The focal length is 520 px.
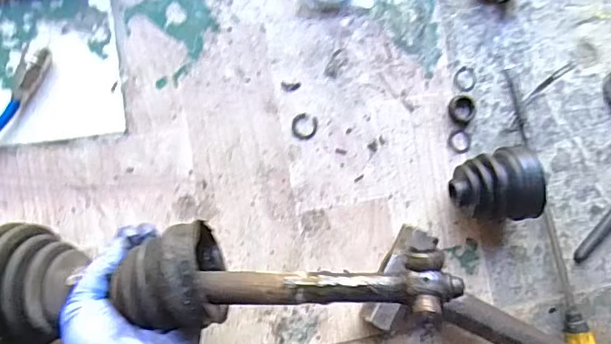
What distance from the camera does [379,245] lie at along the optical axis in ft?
1.836

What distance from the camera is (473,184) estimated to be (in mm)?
528

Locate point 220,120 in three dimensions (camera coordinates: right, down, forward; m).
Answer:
(-0.089, -0.054, 0.544)

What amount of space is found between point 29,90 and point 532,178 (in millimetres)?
504

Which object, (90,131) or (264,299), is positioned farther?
(90,131)

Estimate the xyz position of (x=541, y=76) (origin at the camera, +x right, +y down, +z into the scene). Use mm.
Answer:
(282, -115, 620)

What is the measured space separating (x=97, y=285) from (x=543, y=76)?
535 millimetres

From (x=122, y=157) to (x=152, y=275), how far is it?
17.7 cm

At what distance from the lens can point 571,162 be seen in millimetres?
617

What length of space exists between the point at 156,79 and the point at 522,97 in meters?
0.415

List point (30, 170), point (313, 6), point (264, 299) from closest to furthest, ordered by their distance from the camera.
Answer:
point (264, 299) → point (30, 170) → point (313, 6)

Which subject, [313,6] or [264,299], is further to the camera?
[313,6]

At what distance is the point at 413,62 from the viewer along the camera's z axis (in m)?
0.588

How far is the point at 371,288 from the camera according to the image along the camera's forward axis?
1.251 feet

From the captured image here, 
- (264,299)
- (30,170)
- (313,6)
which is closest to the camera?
(264,299)

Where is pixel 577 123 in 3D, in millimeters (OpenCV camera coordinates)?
(326, -59, 622)

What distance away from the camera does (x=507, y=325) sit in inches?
20.58

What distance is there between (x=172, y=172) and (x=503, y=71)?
39.3cm

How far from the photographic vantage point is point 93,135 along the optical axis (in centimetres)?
52.4

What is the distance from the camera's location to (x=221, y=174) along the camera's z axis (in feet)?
1.776

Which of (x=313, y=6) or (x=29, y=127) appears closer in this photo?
(x=29, y=127)

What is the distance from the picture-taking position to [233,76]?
21.71 inches

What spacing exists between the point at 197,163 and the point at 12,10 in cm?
24.0
